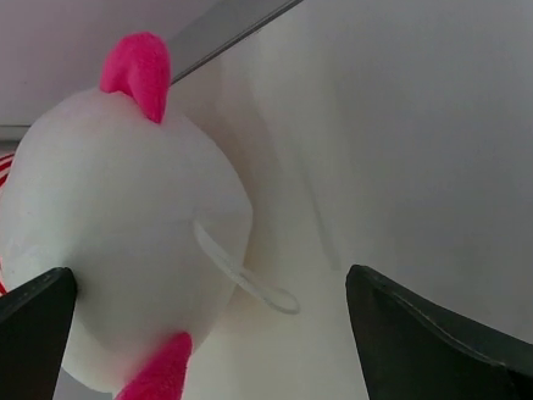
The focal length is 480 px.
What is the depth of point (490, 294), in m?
0.134
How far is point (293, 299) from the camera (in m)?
0.190
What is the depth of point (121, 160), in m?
0.147
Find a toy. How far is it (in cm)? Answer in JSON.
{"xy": [117, 193], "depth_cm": 14.4}
